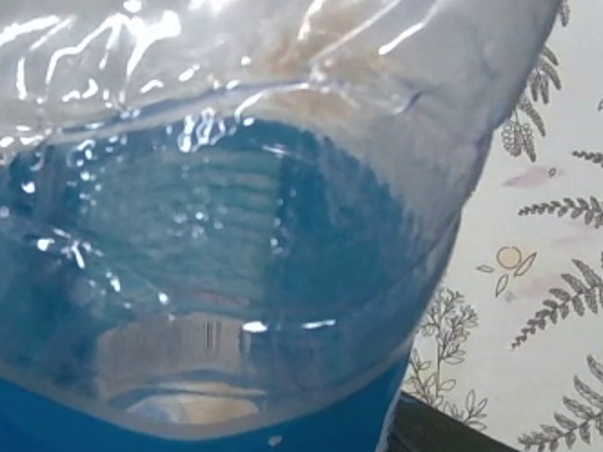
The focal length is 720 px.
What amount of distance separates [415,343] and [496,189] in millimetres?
59

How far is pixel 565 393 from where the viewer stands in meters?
0.220

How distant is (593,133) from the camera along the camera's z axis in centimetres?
25.2

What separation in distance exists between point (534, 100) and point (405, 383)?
0.350 feet

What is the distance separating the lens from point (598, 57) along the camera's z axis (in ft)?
0.864

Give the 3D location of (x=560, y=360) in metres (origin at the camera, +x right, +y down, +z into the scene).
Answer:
(0.075, 0.040, 0.224)

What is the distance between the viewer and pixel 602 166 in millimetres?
248

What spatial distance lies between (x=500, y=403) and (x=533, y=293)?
36 millimetres

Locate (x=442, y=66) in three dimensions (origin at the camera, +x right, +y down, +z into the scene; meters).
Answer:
(0.047, -0.055, 0.258)

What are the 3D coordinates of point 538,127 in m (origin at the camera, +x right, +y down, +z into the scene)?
(0.077, -0.032, 0.252)

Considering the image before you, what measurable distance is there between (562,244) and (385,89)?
0.075 meters

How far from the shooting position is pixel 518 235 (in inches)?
9.36

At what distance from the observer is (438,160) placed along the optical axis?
0.248m

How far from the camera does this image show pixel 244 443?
63 millimetres

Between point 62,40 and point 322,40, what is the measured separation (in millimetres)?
94

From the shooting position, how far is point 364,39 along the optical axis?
258 millimetres

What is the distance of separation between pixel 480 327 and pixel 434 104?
0.255 ft

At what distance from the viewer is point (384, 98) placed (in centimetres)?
25.2
